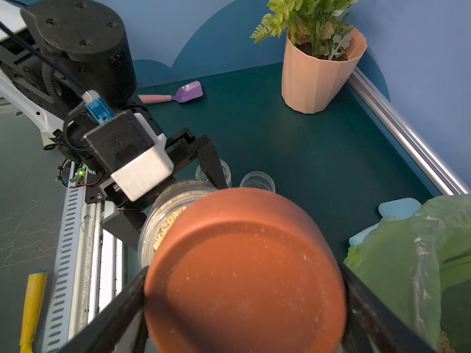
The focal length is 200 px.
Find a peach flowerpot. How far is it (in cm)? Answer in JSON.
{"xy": [314, 78], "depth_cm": 49.4}
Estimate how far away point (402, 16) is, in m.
0.472
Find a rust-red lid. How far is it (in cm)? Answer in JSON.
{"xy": [243, 286], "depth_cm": 7.3}
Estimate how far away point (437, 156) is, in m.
0.460
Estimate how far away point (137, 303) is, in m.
0.081
